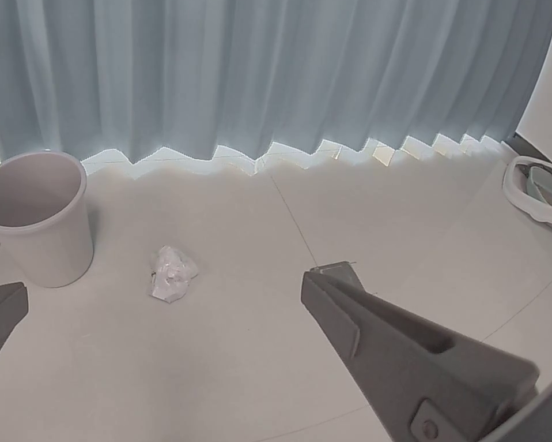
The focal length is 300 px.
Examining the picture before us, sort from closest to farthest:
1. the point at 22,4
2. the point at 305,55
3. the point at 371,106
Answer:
the point at 22,4
the point at 305,55
the point at 371,106

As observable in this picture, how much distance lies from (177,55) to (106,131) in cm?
32.8

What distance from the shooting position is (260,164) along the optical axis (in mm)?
980

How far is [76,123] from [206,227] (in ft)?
1.531

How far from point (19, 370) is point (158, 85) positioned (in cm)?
76.0

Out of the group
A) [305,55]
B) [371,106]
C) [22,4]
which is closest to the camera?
[22,4]

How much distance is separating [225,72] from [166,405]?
75.8cm

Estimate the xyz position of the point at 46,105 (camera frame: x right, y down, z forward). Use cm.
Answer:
(-60.5, -28.9, 59.2)

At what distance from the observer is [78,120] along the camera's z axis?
657mm

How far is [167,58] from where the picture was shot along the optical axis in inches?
26.44

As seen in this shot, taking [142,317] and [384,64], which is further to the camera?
[384,64]

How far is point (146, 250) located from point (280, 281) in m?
0.318

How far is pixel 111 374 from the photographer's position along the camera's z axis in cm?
48.0

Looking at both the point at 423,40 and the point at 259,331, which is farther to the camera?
the point at 423,40

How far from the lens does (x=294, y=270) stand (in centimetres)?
74.0

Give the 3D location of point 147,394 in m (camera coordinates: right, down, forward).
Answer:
(-0.200, 0.321, 0.483)

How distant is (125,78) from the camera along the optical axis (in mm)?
620

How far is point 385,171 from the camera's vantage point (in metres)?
1.098

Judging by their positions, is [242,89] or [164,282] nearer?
[164,282]

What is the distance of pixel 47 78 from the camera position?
0.509m

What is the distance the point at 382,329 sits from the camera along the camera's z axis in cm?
7.9

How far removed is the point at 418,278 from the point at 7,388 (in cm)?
93.7

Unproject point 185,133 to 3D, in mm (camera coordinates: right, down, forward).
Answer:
(-263, -254, 831)
